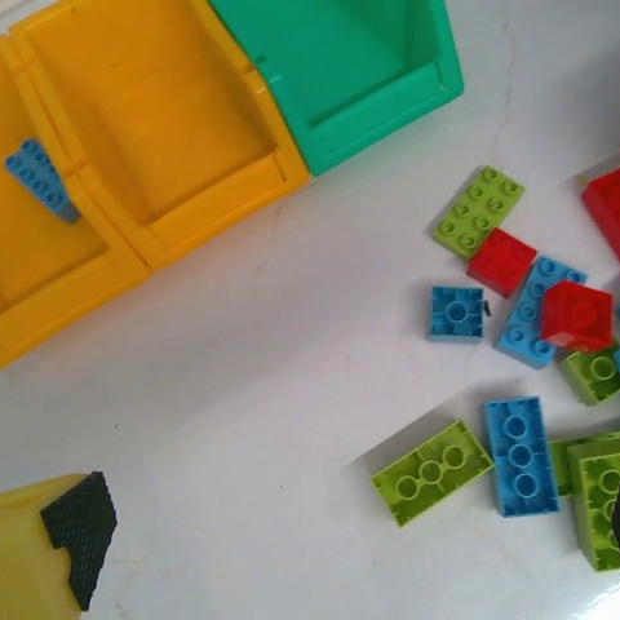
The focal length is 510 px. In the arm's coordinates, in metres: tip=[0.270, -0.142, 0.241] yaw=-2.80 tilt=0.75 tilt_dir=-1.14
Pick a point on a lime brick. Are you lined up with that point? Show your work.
Lime brick: pixel (434, 472)
Going straight down, the gripper lands at: (389, 476)
Offset right in the picture ≈ 0.025 m
Offset up in the picture ≈ 0.002 m
Picture right, in the arm's axes = (cos(yaw), sin(yaw)) = (cos(-2.80), sin(-2.80)) = (-0.942, -0.335)
Picture up, in the arm's axes = (-sin(yaw), cos(yaw)) = (0.335, -0.942)
Move = offset right × picture right + offset up × picture up = 0.025 × (-0.942, -0.335) + 0.002 × (0.335, -0.942) = (-0.023, -0.010) m
Goal = tip + move = (0.270, -0.142) + (-0.023, -0.010) = (0.247, -0.152) m
Length of the move = √((-0.023)² + (-0.010)²) = 0.025 m
Lined up (within 0.02 m)? 0.025 ≥ 0.02, so no
